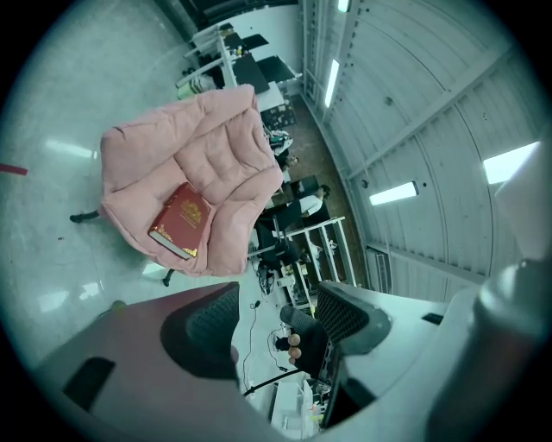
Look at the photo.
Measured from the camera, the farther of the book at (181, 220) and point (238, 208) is point (238, 208).
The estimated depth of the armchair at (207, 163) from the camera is 1.9 ft.
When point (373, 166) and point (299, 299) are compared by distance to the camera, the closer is point (373, 166).
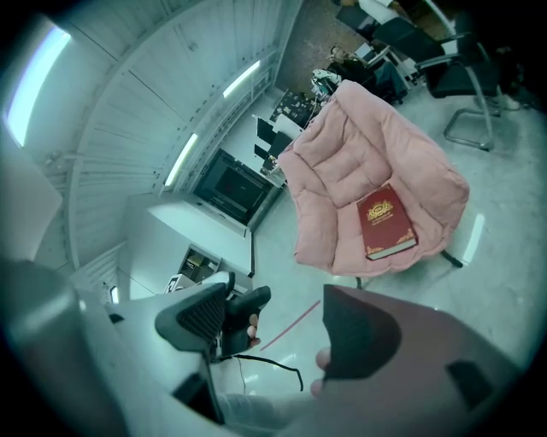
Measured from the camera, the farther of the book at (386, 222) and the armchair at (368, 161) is the armchair.
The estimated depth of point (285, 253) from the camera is 6.0 ft.
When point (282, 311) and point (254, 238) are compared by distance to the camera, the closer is point (282, 311).
